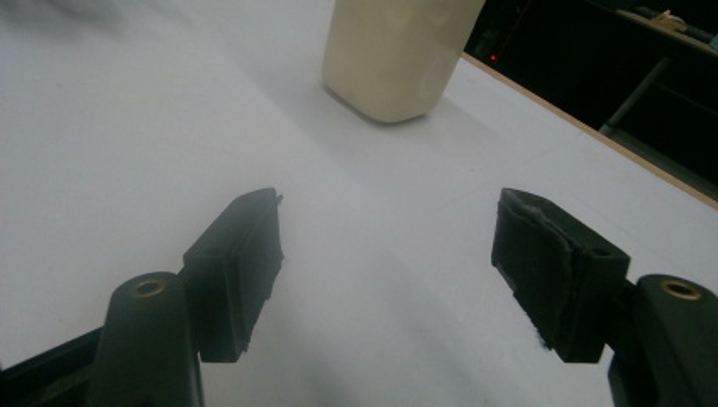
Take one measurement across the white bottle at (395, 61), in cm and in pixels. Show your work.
Physical span ~ 9.7 cm
Edge pixels: (324, 61), (456, 61)
Span in pixels = 456 - 324 = 132 px
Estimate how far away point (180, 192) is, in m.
0.173
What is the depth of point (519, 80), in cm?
175.7
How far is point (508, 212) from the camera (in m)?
0.095
